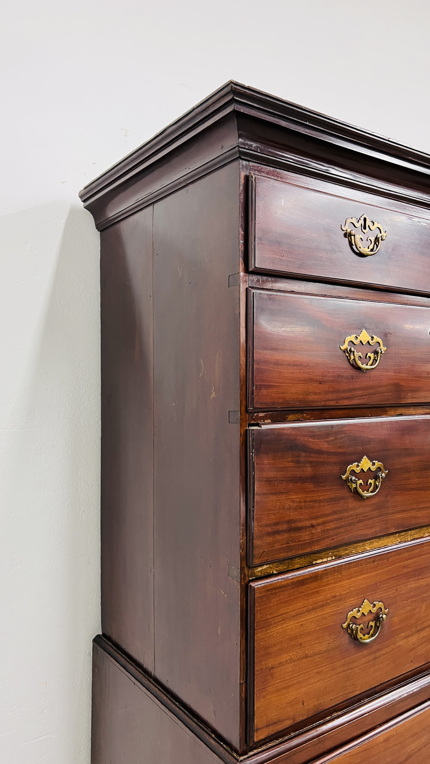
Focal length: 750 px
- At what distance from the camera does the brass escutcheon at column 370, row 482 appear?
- About 124.8 centimeters from the camera.
